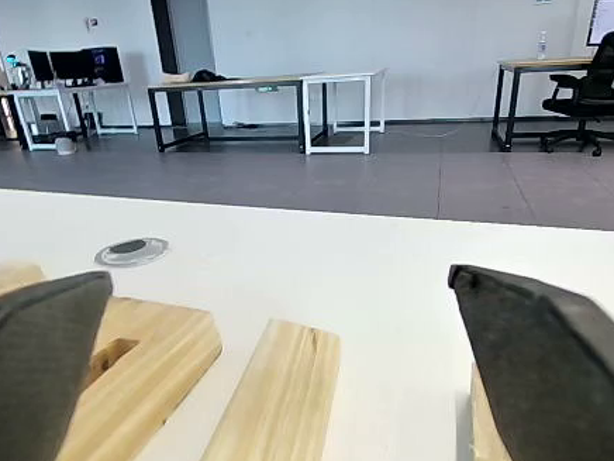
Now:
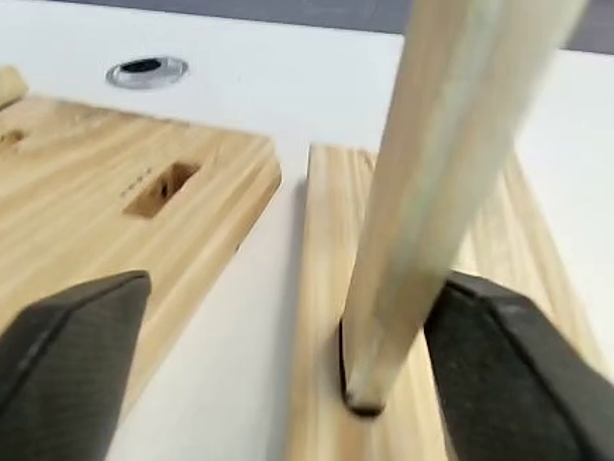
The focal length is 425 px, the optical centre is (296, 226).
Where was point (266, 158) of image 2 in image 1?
[201, 334]
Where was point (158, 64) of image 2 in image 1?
[143, 244]
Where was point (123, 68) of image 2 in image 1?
[111, 249]
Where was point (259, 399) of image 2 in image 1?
out of view
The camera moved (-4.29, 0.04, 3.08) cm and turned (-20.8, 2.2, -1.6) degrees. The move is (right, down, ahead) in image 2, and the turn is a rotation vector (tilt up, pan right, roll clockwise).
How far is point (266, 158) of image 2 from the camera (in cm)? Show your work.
In image 1: (201, 334)
Lens distortion: small
With the camera's turn undone = (201, 334) rotated by (20.8, -2.2, 1.6) degrees = (185, 175)
Parallax in x = 185 - 266 = -81 px
Pixels from centre = 185 - 296 = -111 px
Depth = (focal length · move right - pixels from centre · move ahead) / parallax = (425 · (-4.29) - (-111) · 3.08) / (-81) = (-1823.25 - (-341.88)) / (-81) = -1481.37 / (-81) = 18.3 cm
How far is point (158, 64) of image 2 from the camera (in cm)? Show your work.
In image 1: (143, 244)
Lens distortion: small
With the camera's turn undone = (143, 244) rotated by (20.8, -2.2, 1.6) degrees = (117, 79)
Parallax in x = 117 - 158 = -41 px
Pixels from centre = 117 - 296 = -179 px
Depth = (focal length · move right - pixels from centre · move ahead) / parallax = (425 · (-4.29) - (-179) · 3.08) / (-41) = (-1823.25 - (-551.32)) / (-41) = -1271.93 / (-41) = 31.0 cm
